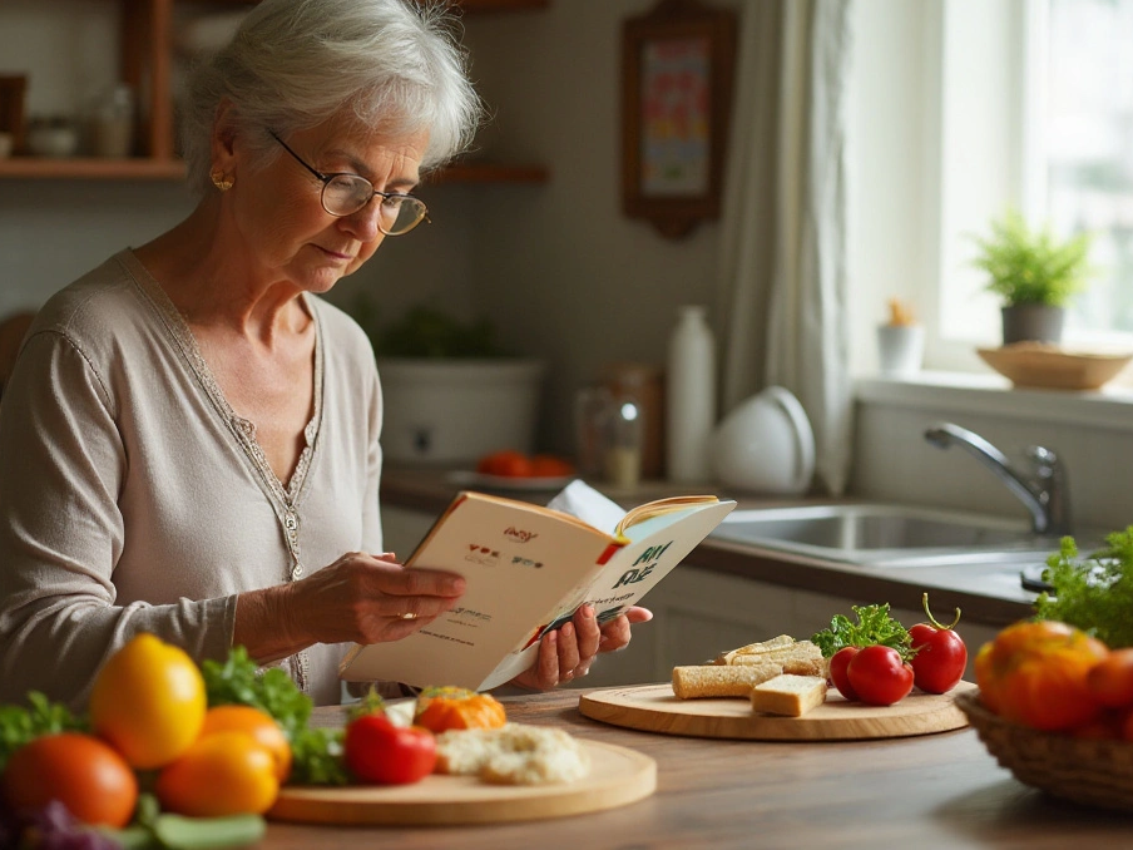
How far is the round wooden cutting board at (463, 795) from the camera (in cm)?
142.2
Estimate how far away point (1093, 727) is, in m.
1.447
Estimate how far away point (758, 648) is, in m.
1.948
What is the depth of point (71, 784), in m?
1.267
